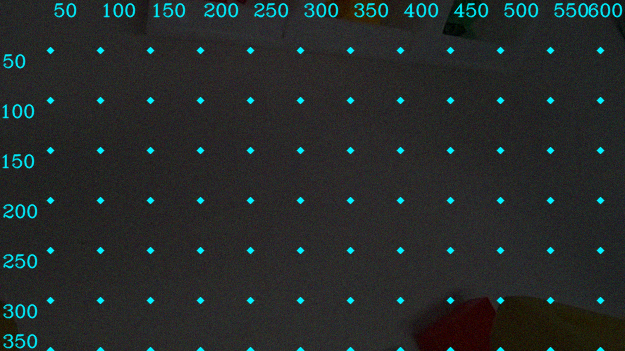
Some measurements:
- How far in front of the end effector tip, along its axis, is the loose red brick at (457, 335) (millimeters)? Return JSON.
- {"result_mm": 175}
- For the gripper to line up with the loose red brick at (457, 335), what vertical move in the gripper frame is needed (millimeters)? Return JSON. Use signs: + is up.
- {"up_mm": -193}
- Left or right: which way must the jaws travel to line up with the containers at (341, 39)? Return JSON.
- {"result": "right"}
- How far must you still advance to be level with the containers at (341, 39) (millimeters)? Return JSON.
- {"result_mm": 316}
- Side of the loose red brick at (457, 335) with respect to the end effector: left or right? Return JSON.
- {"result": "right"}
